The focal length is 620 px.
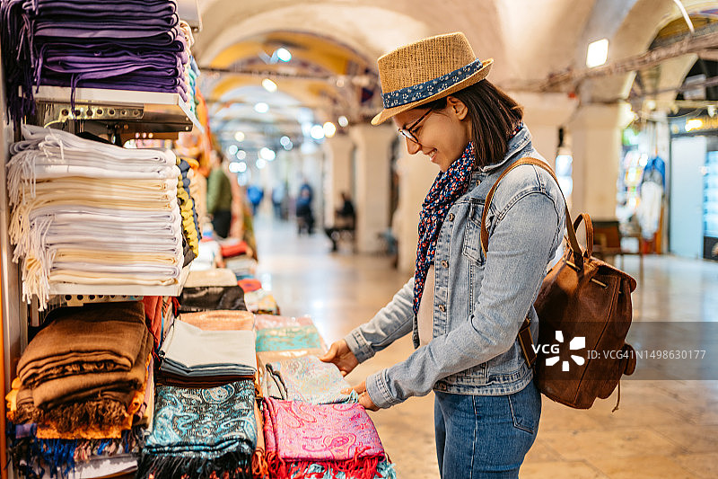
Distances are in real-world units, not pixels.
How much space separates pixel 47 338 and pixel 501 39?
6982 mm

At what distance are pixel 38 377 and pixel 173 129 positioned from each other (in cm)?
113

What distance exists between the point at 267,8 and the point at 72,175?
8.46 m

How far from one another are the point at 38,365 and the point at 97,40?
77 centimetres

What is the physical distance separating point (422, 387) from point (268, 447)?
1.62ft

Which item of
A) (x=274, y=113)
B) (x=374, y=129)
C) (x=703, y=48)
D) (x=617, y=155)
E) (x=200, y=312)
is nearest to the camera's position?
(x=200, y=312)

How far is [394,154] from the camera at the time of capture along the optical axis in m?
17.8

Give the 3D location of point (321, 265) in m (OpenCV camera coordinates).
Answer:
(-0.75, 0.53, 12.58)

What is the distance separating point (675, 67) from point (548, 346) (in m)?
12.4

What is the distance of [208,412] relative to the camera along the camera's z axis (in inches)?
68.8

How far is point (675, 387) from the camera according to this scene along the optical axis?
197 inches

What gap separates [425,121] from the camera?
1.56 metres

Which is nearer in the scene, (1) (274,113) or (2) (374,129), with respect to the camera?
(2) (374,129)

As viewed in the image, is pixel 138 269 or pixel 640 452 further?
pixel 640 452

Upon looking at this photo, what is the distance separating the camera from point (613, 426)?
4164 millimetres

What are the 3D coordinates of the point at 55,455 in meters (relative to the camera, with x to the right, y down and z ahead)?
(-0.71, 0.50, 1.45)

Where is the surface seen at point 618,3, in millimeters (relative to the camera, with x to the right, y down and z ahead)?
(3024, -2747, 7250)

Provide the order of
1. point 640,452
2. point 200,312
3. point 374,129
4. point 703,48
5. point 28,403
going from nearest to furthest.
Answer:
point 28,403
point 200,312
point 640,452
point 703,48
point 374,129

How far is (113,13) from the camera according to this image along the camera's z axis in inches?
57.7

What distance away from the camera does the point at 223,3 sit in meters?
7.94

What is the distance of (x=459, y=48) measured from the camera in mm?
1501

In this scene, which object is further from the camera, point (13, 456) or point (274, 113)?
point (274, 113)

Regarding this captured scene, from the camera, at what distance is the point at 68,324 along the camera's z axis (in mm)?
1582
